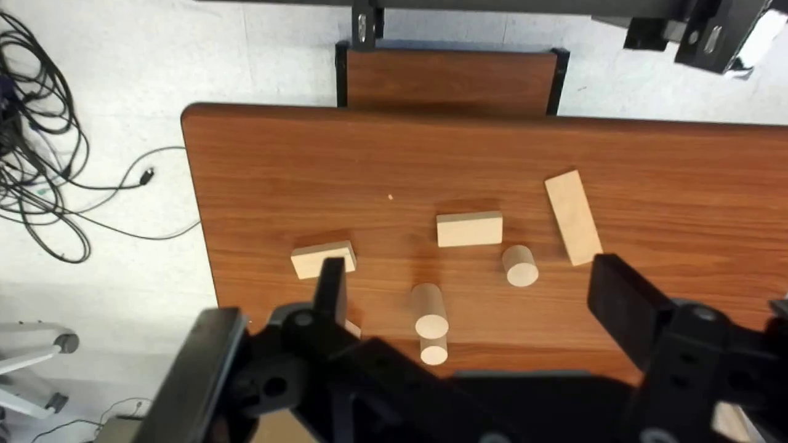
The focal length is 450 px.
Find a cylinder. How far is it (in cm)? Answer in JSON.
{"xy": [518, 260], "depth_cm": 42.7}
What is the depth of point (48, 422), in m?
1.998
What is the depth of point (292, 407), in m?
0.115
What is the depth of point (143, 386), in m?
1.864
